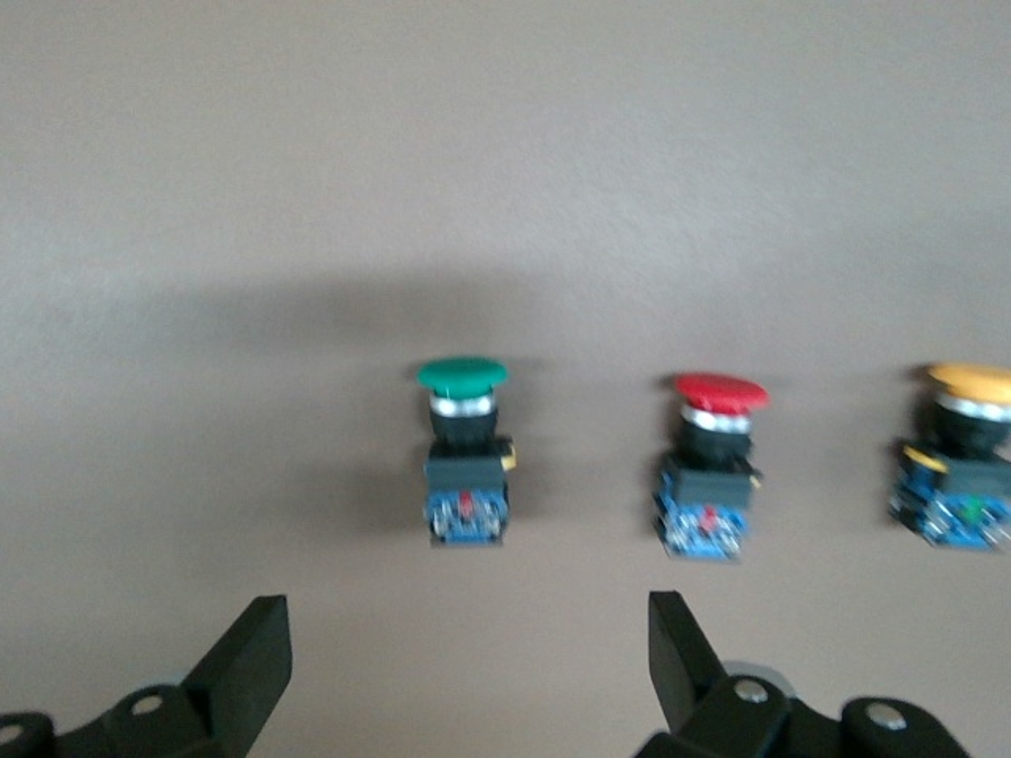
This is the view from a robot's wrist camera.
Question: When the wrist drifts left in the image from above the green-capped button at x=465, y=378, is it going away from or toward the red-capped button at x=717, y=394?
Answer: away from

Question: Would a block dropped immediately to the image-left of the green-capped button at x=465, y=378 crowd the space between the green-capped button at x=465, y=378 and the red-capped button at x=717, y=394?
Answer: no

